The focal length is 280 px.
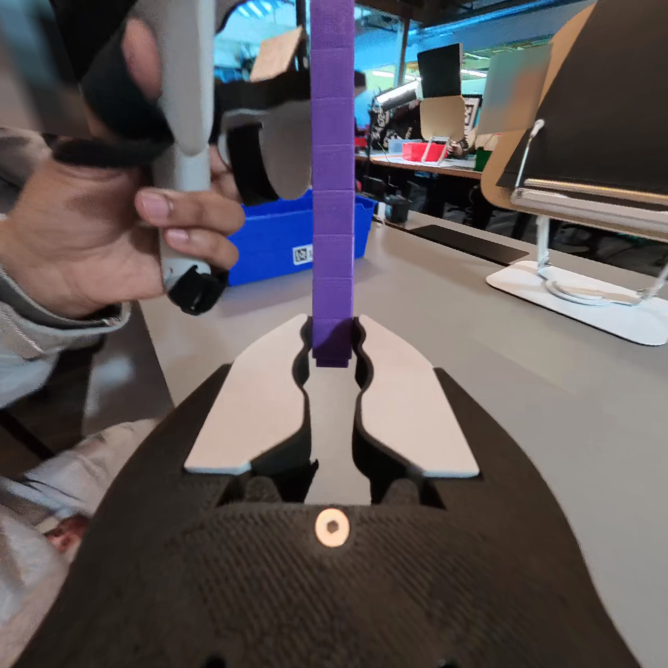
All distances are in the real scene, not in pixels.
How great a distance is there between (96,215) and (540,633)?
0.696ft

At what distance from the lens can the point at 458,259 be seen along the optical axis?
556 millimetres

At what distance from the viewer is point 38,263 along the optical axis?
0.152 meters

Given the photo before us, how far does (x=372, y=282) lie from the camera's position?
1.547ft

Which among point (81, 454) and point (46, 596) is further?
point (81, 454)

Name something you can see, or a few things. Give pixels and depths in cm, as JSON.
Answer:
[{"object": "table", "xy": [452, 361], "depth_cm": 31.5}]

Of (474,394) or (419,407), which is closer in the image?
(419,407)

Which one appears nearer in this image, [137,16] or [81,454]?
[137,16]

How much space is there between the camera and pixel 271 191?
0.177 m

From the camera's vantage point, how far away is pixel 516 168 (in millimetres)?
385

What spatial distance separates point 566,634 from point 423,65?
2338 millimetres

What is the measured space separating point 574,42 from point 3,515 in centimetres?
76.8

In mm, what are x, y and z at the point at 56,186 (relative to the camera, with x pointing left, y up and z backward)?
(131, 70, -132)

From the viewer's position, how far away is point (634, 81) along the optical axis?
0.308m

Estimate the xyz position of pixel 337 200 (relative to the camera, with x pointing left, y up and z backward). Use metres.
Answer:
(-0.002, 0.062, -0.130)

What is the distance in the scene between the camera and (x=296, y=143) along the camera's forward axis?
0.536 ft

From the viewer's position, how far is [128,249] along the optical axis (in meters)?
0.167

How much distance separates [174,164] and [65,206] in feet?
0.187
